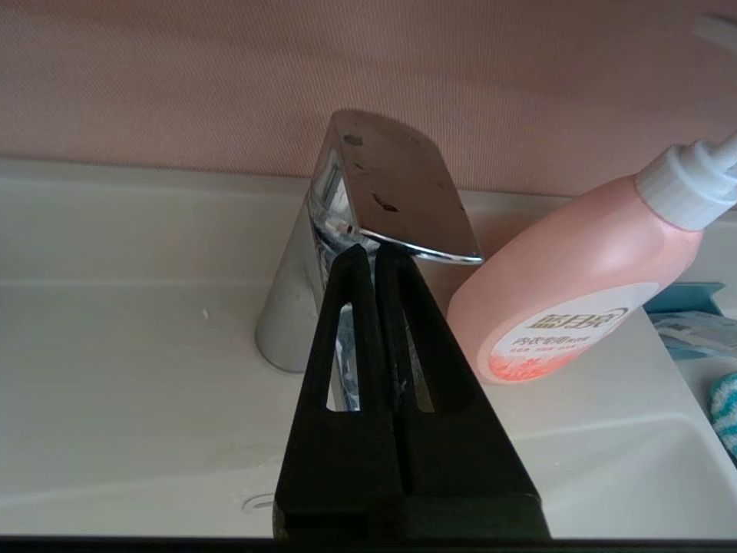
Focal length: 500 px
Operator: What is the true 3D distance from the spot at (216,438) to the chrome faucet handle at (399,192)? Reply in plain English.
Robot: Estimated: 18.5 cm.
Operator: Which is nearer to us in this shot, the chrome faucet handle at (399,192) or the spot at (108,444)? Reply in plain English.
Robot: That's the chrome faucet handle at (399,192).
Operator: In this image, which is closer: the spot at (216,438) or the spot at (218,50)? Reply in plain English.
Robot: The spot at (218,50) is in front.
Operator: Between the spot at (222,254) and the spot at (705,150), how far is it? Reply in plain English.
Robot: It's about 23.8 cm.
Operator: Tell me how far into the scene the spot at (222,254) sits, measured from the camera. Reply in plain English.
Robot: It's 29.0 cm away.
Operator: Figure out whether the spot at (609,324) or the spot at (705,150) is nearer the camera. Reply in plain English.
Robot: Pretty sure it's the spot at (705,150).
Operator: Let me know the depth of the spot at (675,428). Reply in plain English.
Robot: The depth is 36.9 cm.
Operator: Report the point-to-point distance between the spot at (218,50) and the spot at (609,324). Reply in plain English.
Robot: Around 23.9 cm.
